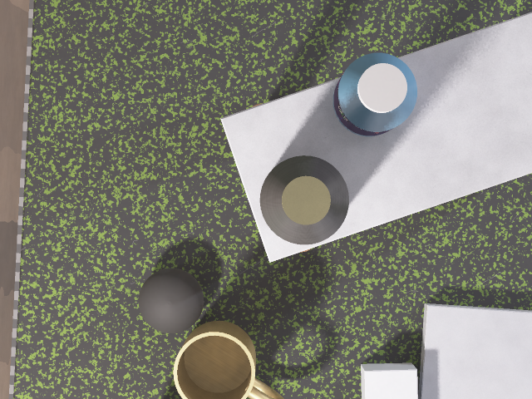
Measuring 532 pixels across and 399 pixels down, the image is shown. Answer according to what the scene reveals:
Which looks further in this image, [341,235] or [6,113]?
[6,113]

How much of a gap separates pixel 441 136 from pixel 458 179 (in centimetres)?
3.3

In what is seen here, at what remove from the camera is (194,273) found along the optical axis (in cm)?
136.3

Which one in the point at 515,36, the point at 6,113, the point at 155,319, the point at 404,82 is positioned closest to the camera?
the point at 404,82

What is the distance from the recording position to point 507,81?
1.079 m

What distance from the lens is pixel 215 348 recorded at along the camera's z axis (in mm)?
1360

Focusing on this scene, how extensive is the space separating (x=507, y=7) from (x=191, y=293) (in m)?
0.378

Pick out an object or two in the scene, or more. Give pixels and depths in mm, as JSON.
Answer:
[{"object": "ball", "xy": [171, 300], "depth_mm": 1307}]

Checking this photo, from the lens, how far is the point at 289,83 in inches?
53.66

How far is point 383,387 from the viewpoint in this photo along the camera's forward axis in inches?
51.57

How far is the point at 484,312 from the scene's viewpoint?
1.338 metres

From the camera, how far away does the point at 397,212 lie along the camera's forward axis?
3.540ft

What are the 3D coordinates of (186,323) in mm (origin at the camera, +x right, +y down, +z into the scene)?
(-68, 107, 1319)

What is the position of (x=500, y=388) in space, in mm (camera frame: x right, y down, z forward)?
(205, 165, 1338)

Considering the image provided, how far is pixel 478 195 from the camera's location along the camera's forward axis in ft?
4.472

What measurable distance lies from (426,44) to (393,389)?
0.306 metres

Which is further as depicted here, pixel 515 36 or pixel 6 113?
pixel 6 113

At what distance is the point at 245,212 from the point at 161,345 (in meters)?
0.140
